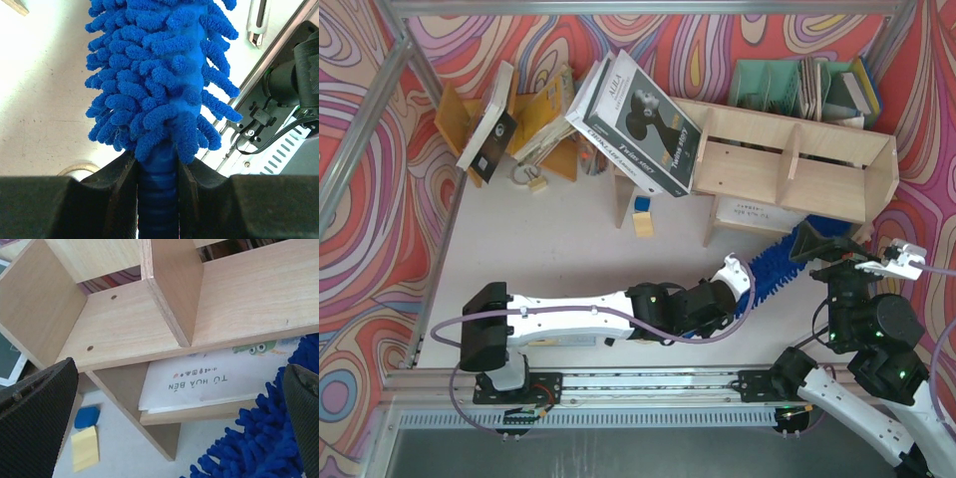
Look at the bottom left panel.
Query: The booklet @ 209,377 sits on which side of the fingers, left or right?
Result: right
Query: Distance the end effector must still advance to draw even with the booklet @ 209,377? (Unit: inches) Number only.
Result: 5.9
